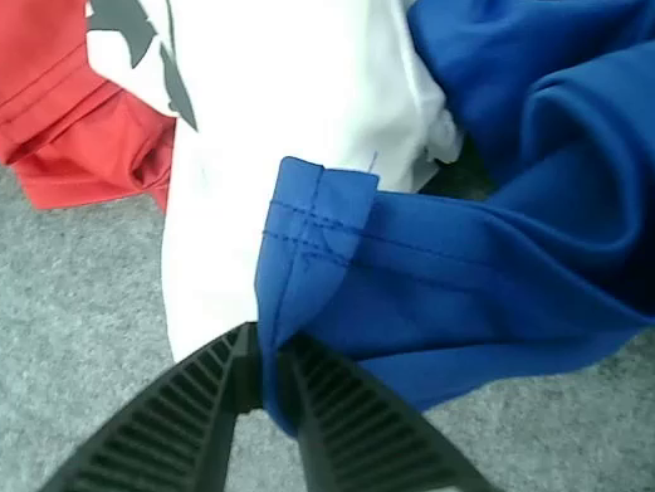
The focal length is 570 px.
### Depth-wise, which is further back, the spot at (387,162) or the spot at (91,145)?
the spot at (91,145)

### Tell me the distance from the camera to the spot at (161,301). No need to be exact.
about 0.24 m

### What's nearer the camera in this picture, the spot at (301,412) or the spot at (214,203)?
the spot at (301,412)

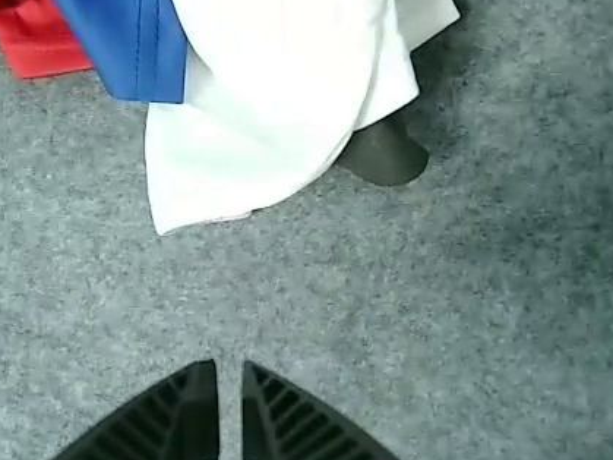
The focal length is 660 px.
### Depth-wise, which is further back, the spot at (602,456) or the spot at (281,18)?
the spot at (602,456)

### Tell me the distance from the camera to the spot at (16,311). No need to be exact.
about 0.27 m

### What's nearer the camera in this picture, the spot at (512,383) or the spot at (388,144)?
the spot at (388,144)

